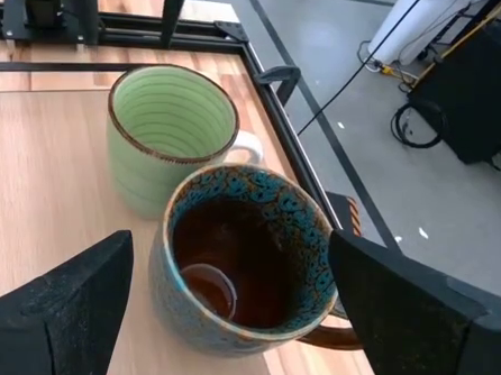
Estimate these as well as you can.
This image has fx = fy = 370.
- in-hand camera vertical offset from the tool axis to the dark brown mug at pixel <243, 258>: down by 3.6 inches
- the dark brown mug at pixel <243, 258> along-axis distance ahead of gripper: 5.3 inches
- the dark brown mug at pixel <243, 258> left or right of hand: right
